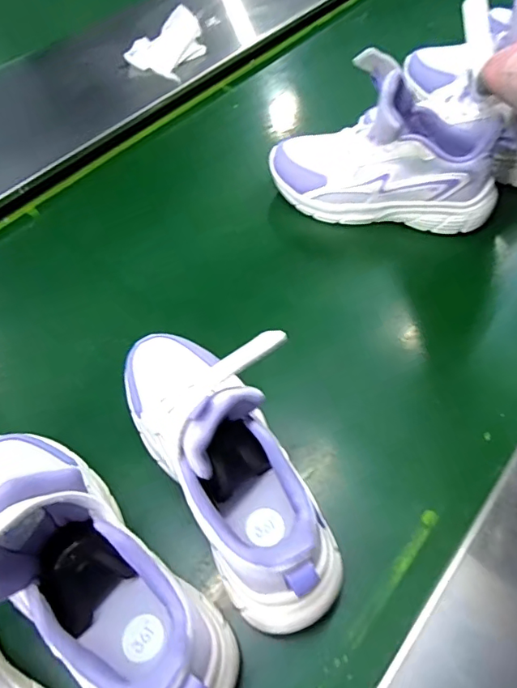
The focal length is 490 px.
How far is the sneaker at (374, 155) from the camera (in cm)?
51.0
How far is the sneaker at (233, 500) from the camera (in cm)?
34.6
